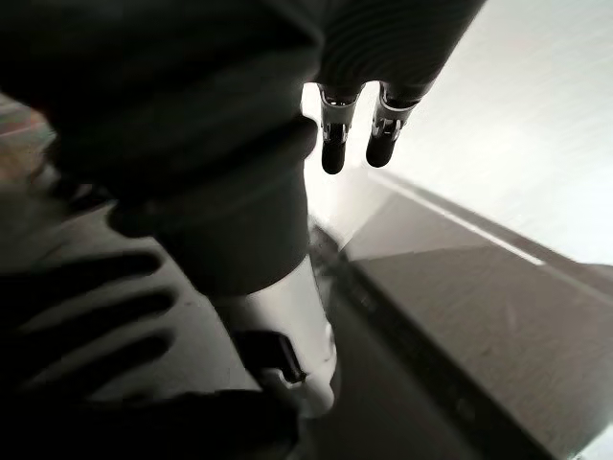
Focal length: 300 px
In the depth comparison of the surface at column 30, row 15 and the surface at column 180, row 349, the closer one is the surface at column 30, row 15.
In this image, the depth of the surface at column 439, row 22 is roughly 3 inches.
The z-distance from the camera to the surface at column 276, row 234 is 4 inches.
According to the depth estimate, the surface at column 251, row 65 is 3 inches from the camera.
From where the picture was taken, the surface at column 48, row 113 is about 3 inches away.
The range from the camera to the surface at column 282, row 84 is 3 inches.
